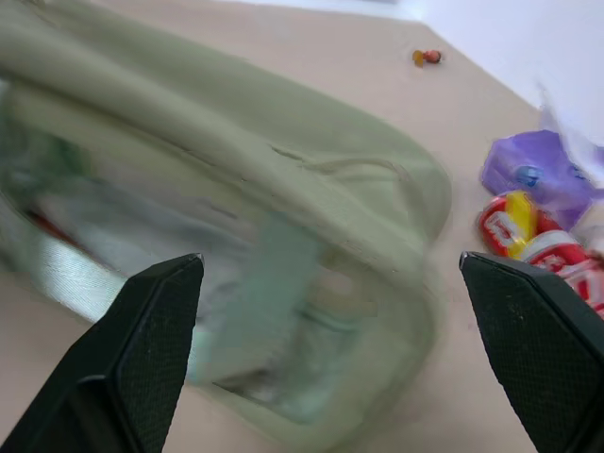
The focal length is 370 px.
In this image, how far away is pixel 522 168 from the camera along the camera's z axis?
35.4 centimetres

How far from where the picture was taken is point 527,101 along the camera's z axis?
0.574 m

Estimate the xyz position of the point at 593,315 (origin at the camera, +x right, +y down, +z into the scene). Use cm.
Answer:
(5.3, 1.6, 6.5)

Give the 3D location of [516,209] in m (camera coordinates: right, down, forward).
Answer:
(0.184, -0.014, 0.310)

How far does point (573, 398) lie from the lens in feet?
0.203

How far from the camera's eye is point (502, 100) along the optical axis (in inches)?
23.21

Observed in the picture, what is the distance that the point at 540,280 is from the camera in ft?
0.240

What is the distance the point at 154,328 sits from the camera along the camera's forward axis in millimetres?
69

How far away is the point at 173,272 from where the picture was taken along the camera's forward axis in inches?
3.20

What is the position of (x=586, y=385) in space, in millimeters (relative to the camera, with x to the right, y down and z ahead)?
(48, 26, 61)

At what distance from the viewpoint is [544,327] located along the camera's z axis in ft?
0.223

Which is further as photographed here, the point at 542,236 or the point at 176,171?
the point at 542,236

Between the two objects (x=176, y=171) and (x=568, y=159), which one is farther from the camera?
(x=568, y=159)

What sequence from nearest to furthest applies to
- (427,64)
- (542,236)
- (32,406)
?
1. (32,406)
2. (542,236)
3. (427,64)

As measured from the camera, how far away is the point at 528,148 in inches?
14.18

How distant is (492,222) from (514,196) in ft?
0.092

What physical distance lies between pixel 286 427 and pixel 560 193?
0.973 ft

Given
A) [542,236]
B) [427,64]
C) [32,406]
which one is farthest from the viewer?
[427,64]

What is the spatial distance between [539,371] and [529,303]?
0.041ft

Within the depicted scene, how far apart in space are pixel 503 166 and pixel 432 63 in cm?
35.5

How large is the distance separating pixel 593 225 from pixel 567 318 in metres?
0.335

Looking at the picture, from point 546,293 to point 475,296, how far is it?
0.088ft
